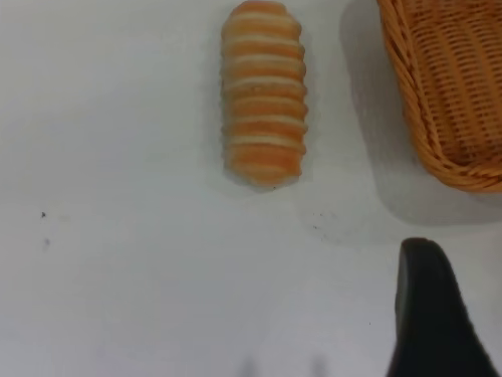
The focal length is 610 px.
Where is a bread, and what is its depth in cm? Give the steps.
Position in the image: (263, 52)
Edge pixels: (260, 1), (268, 185)
Apparent size = sqrt((268 - 260)^2 + (185 - 1)^2) = 184 px
Real size: about 13.3 cm
Distance = focal length * real size / apparent size = 610 * 13.3 / 184 = 44.1 cm
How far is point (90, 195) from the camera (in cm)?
42.8
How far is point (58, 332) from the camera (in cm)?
39.2
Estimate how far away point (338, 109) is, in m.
0.467
